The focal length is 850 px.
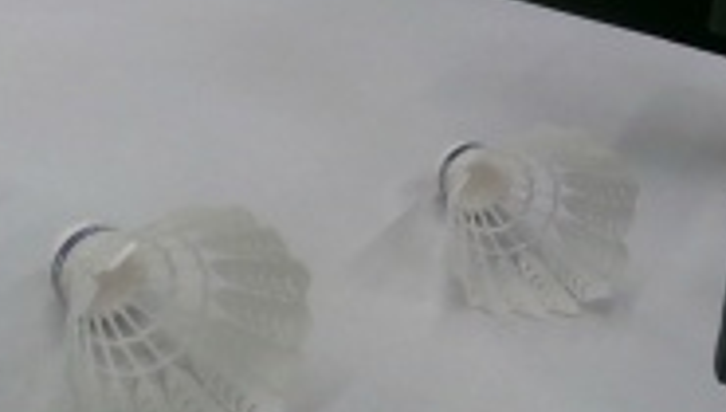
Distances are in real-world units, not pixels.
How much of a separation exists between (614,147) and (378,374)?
0.215m

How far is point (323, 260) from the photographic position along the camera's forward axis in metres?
0.286

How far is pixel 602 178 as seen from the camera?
0.276m

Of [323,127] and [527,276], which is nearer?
[527,276]

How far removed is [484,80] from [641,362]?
223mm

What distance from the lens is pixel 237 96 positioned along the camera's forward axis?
0.389 meters

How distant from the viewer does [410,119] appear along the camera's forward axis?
0.398 m

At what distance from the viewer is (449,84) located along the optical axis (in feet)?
1.463

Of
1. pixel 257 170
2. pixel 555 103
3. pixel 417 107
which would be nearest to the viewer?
pixel 257 170

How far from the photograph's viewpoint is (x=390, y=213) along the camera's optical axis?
32.1cm

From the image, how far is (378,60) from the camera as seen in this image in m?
0.460

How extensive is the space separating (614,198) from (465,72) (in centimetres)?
20.2

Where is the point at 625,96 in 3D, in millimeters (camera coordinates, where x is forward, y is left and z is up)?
(469, -138, 59)

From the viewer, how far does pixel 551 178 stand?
0.958 ft

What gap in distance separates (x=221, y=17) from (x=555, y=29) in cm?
21.5

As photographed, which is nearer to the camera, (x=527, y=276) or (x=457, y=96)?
(x=527, y=276)

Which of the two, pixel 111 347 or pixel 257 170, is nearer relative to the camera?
pixel 111 347

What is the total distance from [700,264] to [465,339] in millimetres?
114

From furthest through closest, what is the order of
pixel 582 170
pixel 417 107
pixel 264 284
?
1. pixel 417 107
2. pixel 582 170
3. pixel 264 284

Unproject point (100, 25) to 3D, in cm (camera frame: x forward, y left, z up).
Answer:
(44.0, 14.1, 9.7)

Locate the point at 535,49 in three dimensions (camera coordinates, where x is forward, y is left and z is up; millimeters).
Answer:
(517, -101, 94)

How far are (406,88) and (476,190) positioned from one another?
0.139 metres

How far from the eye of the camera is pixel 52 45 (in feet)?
1.327
